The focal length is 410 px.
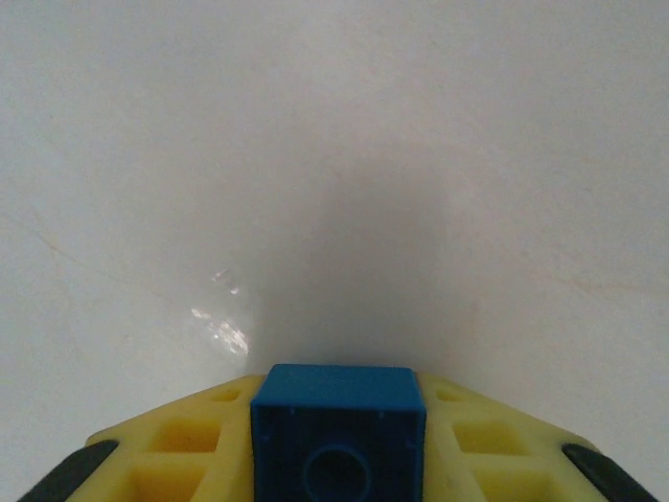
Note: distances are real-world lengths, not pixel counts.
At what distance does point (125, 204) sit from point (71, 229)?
17 mm

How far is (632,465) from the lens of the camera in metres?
0.097

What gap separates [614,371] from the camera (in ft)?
0.312

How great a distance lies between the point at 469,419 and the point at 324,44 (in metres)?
0.084

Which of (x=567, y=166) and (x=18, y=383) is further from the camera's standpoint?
(x=18, y=383)

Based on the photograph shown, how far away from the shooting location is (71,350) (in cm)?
10.9

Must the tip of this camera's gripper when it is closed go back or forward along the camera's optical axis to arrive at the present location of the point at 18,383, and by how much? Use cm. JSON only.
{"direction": "forward", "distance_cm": 1.8}

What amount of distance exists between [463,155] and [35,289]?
0.377 feet

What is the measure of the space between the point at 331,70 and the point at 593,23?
5.7cm

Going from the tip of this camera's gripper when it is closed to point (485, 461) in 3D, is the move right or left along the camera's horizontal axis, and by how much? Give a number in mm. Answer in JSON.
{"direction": "right", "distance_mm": 21}

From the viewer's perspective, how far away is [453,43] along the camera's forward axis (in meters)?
0.091

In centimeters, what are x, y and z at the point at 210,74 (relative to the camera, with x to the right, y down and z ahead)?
(-2.9, -4.2, 9.8)

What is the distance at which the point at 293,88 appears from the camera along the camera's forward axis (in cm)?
9.6

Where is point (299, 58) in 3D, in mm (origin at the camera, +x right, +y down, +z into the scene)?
(-8, -45, 95)

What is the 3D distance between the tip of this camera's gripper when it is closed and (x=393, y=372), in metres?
0.014

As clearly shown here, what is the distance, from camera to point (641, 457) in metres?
0.097

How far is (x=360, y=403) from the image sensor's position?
0.240 feet

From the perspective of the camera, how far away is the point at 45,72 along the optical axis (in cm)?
10.2

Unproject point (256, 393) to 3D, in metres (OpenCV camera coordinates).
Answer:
(-0.015, 0.028, 0.082)

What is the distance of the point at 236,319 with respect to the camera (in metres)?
0.103

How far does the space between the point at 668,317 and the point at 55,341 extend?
0.152 m

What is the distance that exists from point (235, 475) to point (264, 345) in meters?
0.047

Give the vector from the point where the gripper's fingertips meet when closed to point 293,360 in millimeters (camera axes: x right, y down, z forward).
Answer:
(-11, -6, 9)
